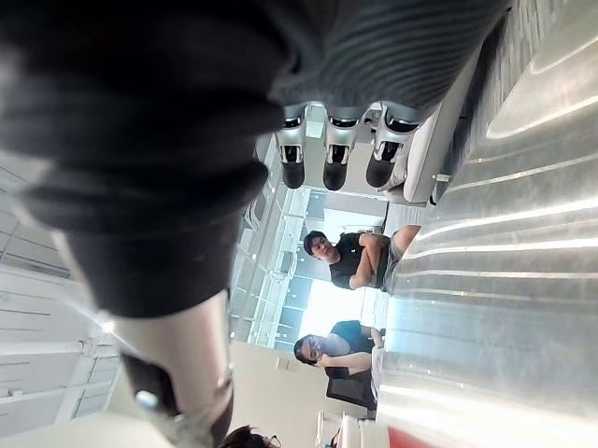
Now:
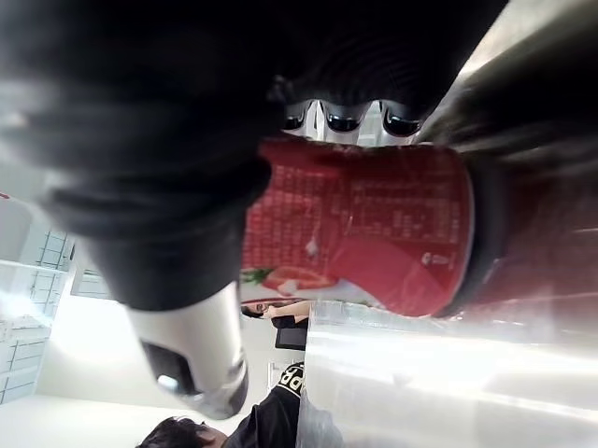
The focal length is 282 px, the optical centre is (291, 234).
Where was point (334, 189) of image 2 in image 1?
moved
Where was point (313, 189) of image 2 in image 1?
moved
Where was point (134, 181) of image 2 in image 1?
on the gripper
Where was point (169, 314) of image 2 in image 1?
on the gripper
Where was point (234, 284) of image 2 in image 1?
on the gripper
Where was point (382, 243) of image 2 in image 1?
moved
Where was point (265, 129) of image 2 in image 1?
on the gripper
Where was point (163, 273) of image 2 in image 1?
on the gripper
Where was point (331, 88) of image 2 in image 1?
on the gripper
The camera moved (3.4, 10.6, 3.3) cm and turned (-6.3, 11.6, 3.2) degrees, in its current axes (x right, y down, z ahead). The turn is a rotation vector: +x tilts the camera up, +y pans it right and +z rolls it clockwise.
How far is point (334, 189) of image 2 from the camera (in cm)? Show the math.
Match in image 1: it moved, so can't triangulate
Estimated depth ≈ 8.4 cm
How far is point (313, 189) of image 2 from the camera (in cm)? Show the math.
Match in image 1: it moved, so can't triangulate
Estimated depth ≈ 8.3 cm
